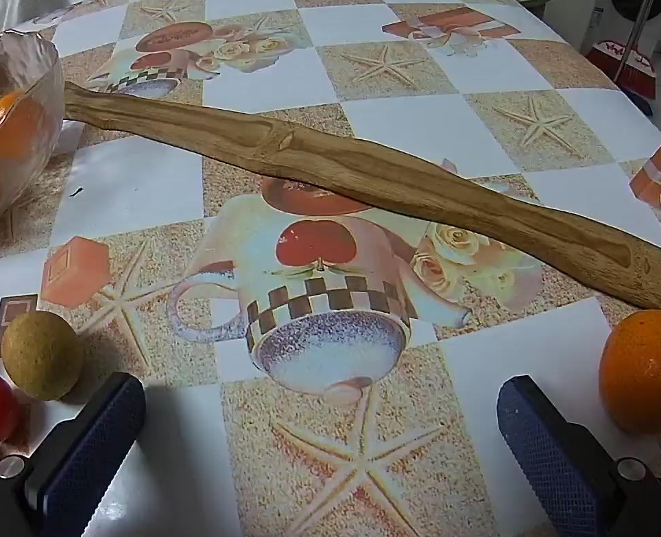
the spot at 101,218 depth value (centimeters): 14.9
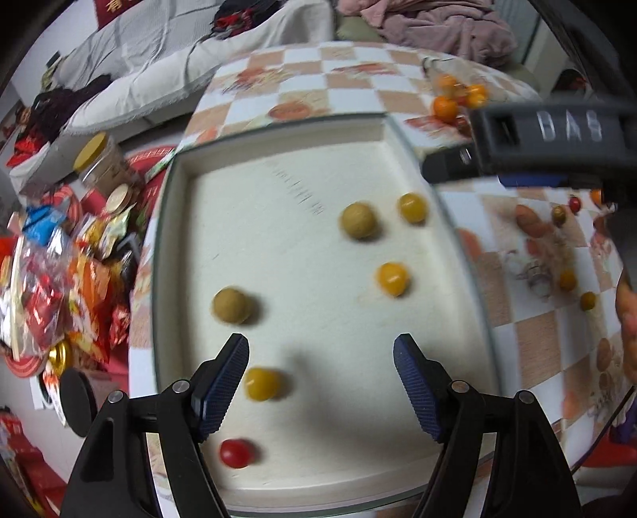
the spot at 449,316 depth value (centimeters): 15.7
